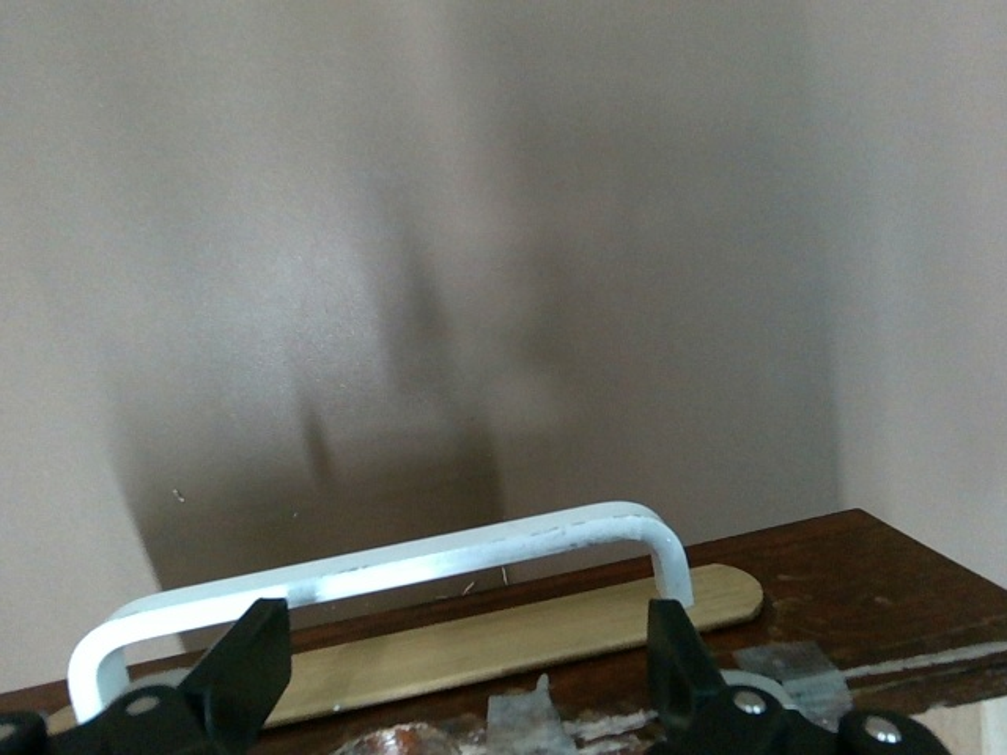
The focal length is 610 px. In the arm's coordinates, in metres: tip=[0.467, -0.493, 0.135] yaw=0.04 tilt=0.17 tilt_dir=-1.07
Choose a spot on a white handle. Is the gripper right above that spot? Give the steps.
White handle: pixel (96, 677)
Spot straight below the gripper: (464, 440)
Offset right in the picture ≈ -0.100 m
Offset up in the picture ≈ -0.012 m
Picture right, in the arm's axes = (cos(yaw), sin(yaw)) = (cos(0.04), sin(0.04)) = (0.999, 0.040)
Picture up, in the arm's axes = (-sin(yaw), cos(yaw)) = (-0.040, 0.999)
Move = offset right * picture right + offset up * picture up = -0.100 * (0.999, 0.040) + (-0.012) * (-0.040, 0.999) = (-0.099, -0.016) m
New position = tip + move = (0.467, -0.493) + (-0.099, -0.016) = (0.368, -0.509) m
Distance to move = sqrt((-0.099)^2 + (-0.016)^2) = 0.100 m
Lined up (within 0.02 m)? 0.100 >= 0.02, so no
